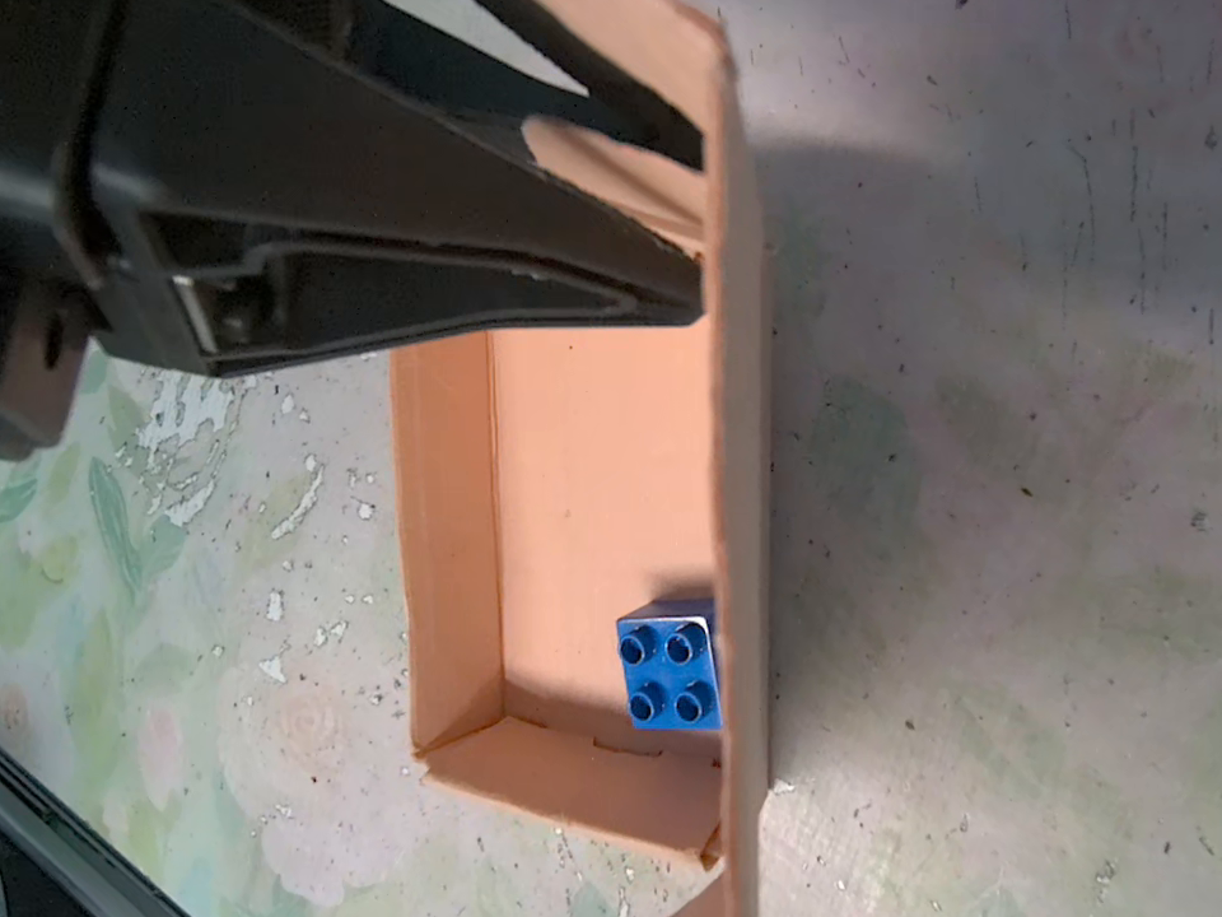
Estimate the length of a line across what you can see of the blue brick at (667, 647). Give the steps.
Real size ≈ 3.8 cm
Opposite edges: (664, 600), (673, 731)
Size in the image = √((673 − 664)² + (731 − 600)²) = 131 px
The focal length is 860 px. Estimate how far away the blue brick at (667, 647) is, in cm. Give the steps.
Distance from the camera = focal length × real size / size in the image = 860 × 3.8 / 131 = 24.9 cm
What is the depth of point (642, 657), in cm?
26.3
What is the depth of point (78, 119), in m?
0.077
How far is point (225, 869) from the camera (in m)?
0.376
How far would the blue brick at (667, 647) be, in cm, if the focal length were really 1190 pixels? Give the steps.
Distance from the camera = focal length × real size / size in the image = 1190 × 3.8 / 131 = 34.5 cm
